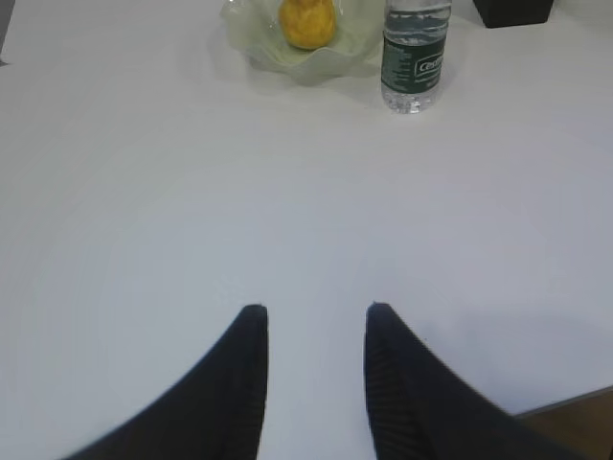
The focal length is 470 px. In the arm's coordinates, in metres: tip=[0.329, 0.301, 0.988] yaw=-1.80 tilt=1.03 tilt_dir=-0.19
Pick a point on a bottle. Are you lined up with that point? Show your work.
Bottle: pixel (416, 23)
Going straight down, the gripper lands: below the image
Offset right in the image ≈ 0.085 m
Offset up in the image ≈ 0.341 m
Image right, in the arm's axes = (cos(yaw), sin(yaw)) = (cos(-1.80), sin(-1.80)) = (-0.227, -0.974)
Image up, in the arm's axes = (-sin(yaw), cos(yaw)) = (0.974, -0.227)
Move = offset right × image right + offset up × image up = 0.085 × (-0.227, -0.974) + 0.341 × (0.974, -0.227) = (0.313, -0.160) m
New position = tip + move = (0.329, 0.301) + (0.313, -0.160) = (0.642, 0.141) m
Distance to move = √(0.313² + (-0.160)²) = 0.352 m
Lined up (within 0.02 m)? 0.352 ≥ 0.02, so no
